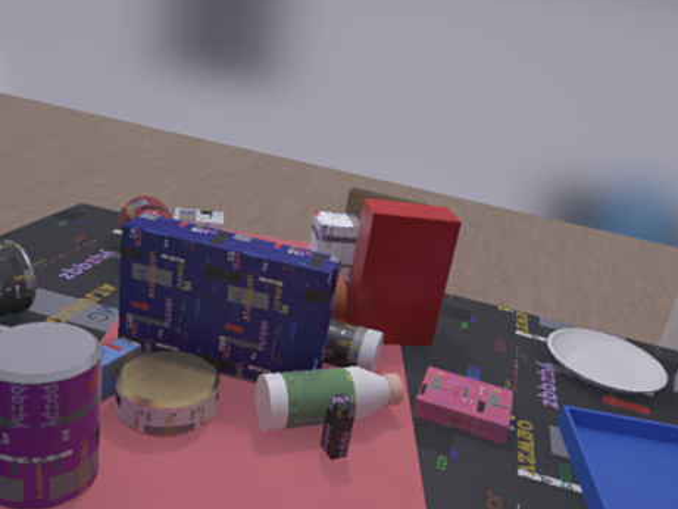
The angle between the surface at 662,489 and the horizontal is 0 degrees.
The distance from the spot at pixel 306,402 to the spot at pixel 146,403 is 0.129 m.
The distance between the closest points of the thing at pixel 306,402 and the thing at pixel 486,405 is 0.017 m.
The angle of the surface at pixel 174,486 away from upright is 90 degrees.
